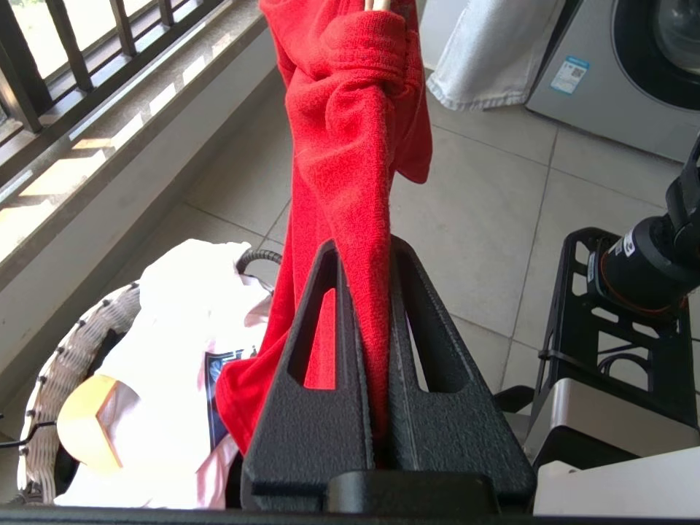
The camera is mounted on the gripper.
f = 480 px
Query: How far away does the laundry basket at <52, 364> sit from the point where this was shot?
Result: 557 millimeters
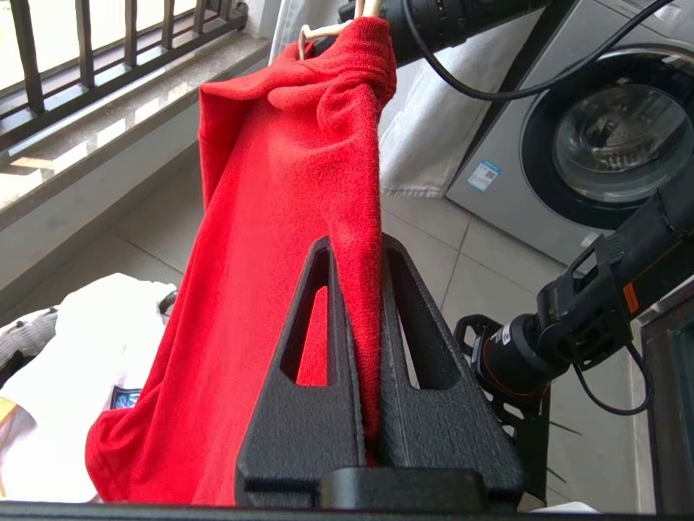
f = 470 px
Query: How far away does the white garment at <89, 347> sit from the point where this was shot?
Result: 591 millimeters
